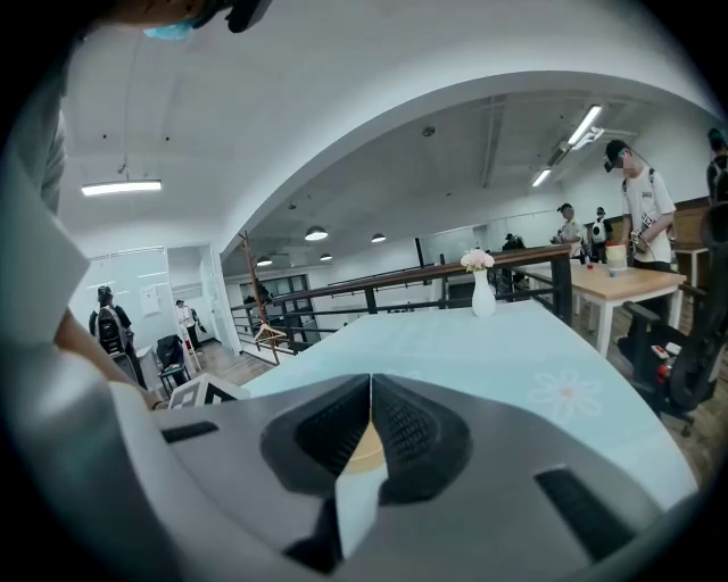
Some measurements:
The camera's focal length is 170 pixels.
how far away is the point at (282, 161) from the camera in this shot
Its depth is about 148.5 centimetres.

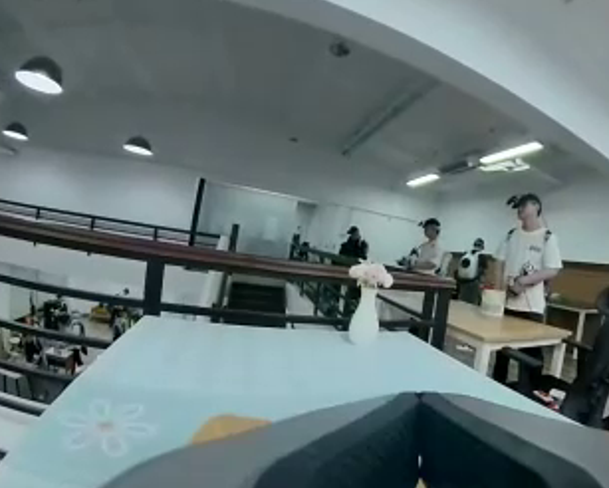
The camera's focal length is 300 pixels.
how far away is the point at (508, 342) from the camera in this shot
Its depth is about 120.1 centimetres.

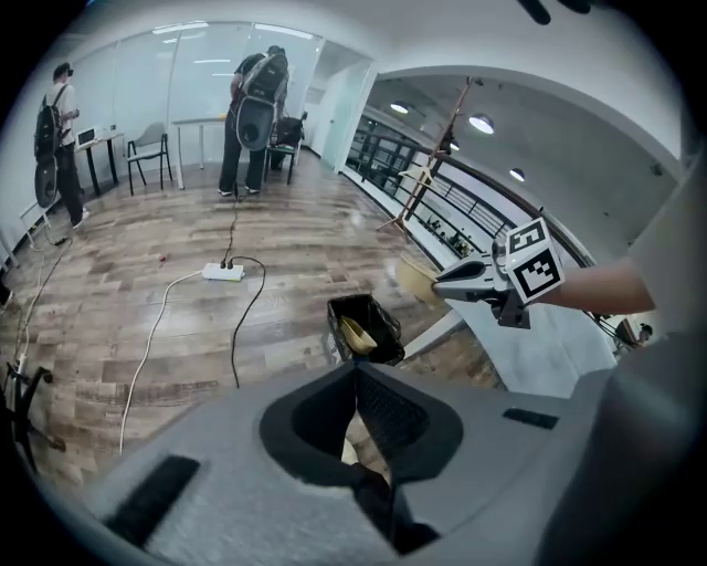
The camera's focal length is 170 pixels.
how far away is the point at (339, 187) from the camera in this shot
Its depth is about 239.3 centimetres.

